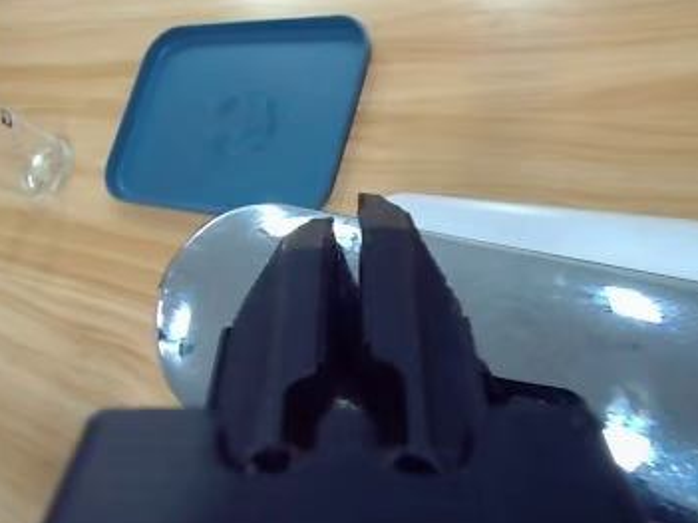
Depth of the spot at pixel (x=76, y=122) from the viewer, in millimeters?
553 millimeters.
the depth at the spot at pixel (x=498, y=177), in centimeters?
35.5 centimeters.
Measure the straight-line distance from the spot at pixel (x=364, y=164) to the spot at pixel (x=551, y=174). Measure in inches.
4.8 inches.
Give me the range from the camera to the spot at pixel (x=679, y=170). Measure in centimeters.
31.2 centimeters.
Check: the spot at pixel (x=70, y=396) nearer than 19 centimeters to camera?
Nope.
